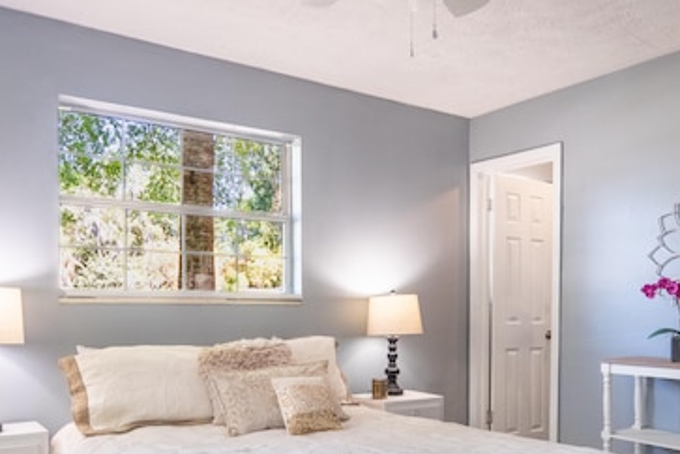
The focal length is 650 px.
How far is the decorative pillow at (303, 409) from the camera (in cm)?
285.2
